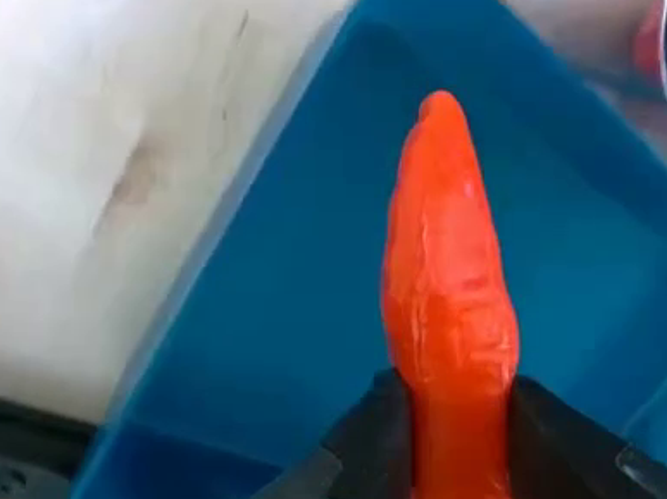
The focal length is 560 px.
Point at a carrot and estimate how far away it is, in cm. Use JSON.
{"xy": [448, 317], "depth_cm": 9.7}
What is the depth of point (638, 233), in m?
0.246
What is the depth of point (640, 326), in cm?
27.3
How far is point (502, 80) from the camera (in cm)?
19.0
